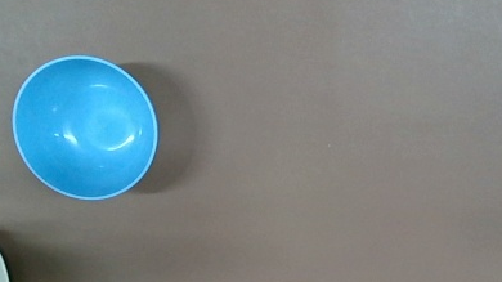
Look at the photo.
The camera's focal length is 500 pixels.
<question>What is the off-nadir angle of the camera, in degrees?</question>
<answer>9 deg</answer>
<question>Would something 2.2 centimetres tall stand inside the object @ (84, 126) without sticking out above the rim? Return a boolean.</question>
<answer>True</answer>
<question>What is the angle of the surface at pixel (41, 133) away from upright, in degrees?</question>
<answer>26 deg</answer>
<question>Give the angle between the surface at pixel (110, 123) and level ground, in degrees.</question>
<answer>5 deg</answer>
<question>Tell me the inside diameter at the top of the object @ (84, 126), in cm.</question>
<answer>12.5 centimetres</answer>
